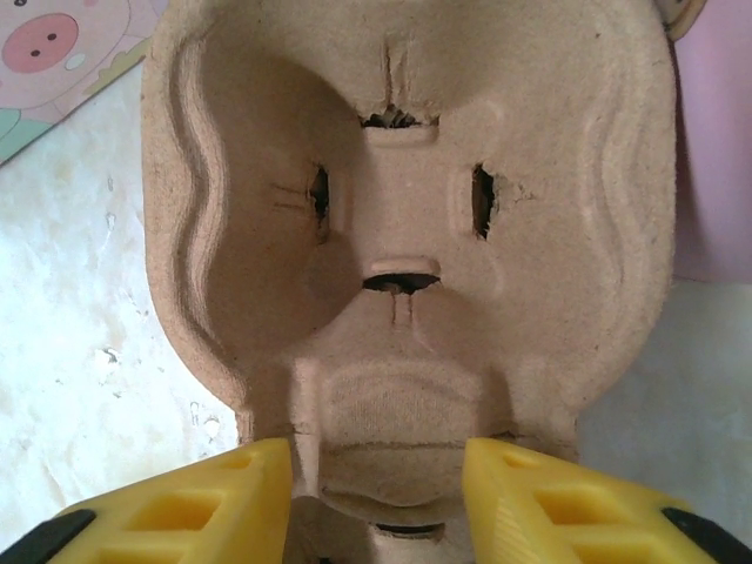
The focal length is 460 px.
<question>What forward distance along the approach axis separates the fingertips from the brown pulp cup carrier seen at (408, 202) (cm)?</question>
<answer>5.5</answer>
<question>Looking at the wrist camera feed, what's the up/down separation between the brown pulp cup carrier seen at (408, 202) and the gripper's pointing line (cm)?</question>
<answer>up 3.8</answer>
<question>Give me the side offset to the brown pulp cup carrier seen at (408, 202), measured from the fingertips. [cm]</question>
<answer>right 0.8</answer>
